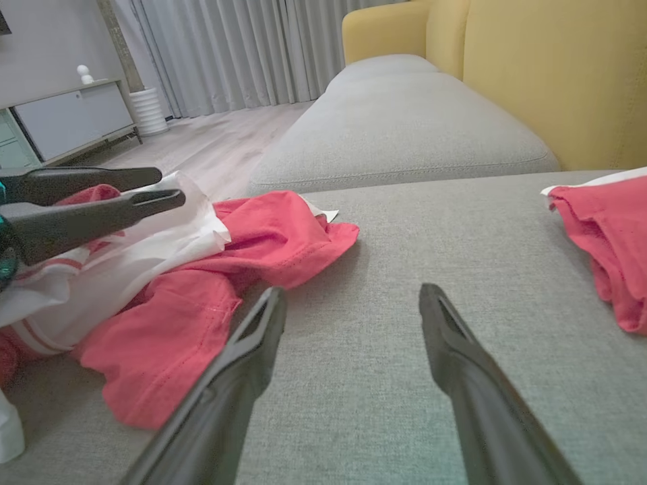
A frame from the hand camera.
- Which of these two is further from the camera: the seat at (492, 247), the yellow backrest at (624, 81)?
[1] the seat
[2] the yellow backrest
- 2
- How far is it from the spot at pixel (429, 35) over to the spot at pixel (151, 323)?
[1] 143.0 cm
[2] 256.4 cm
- 2
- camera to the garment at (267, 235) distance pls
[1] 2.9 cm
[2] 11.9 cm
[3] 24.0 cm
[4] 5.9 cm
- 3
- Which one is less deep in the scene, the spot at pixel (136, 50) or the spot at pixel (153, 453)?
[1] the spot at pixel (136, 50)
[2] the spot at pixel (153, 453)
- 2
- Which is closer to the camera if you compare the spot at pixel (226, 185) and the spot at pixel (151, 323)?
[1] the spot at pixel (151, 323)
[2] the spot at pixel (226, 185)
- 1
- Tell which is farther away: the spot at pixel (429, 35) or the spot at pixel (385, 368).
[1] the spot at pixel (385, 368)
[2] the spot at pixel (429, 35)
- 2
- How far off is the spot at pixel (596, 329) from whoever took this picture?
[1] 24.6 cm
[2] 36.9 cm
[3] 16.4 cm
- 3
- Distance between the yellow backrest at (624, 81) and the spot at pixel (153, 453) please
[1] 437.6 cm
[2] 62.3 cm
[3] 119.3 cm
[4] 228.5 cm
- 2
